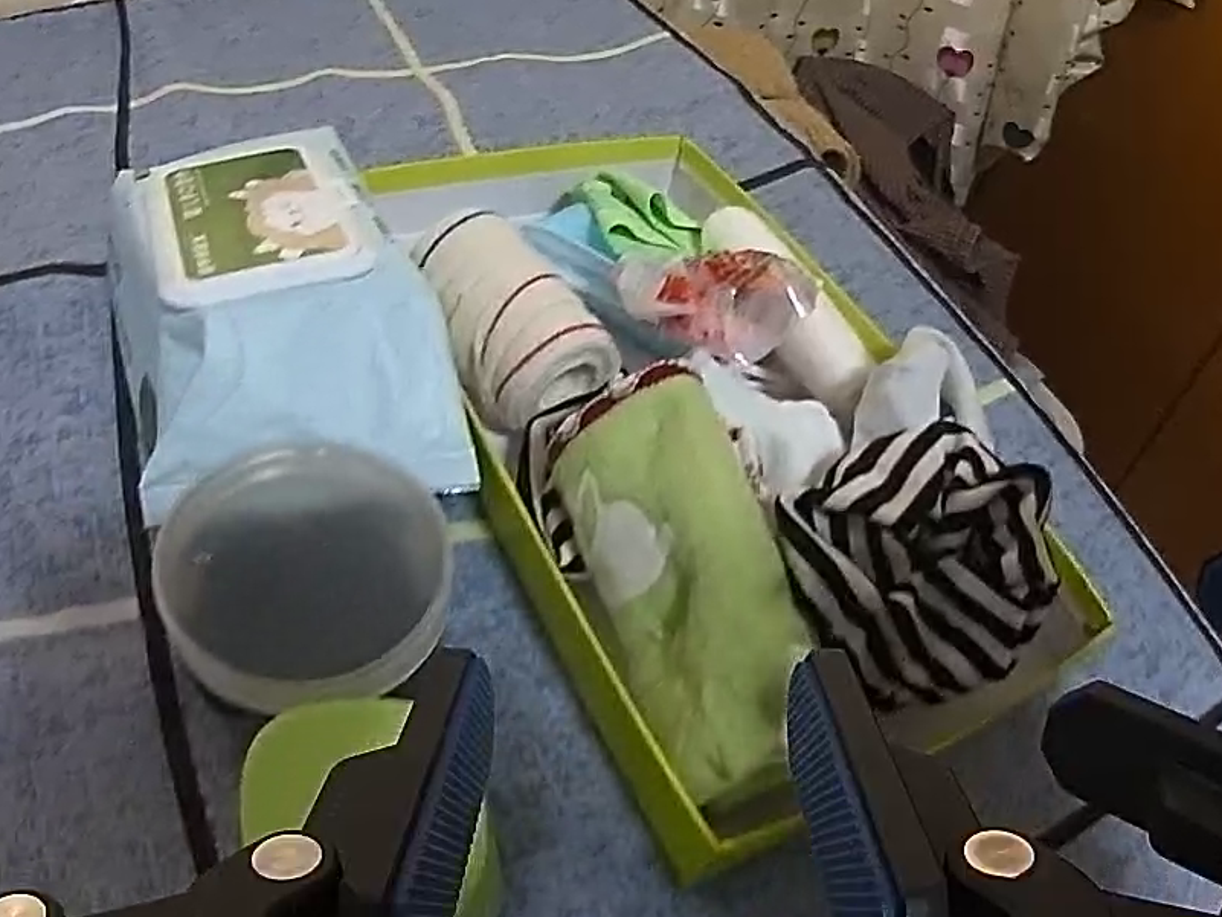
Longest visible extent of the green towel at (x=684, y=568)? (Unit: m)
0.104 m
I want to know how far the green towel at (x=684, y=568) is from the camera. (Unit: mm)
227 mm
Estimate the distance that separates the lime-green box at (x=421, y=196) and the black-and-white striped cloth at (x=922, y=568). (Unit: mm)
247 mm
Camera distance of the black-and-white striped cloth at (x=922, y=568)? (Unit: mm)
234 mm
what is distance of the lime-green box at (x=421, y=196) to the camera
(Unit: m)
0.367 m
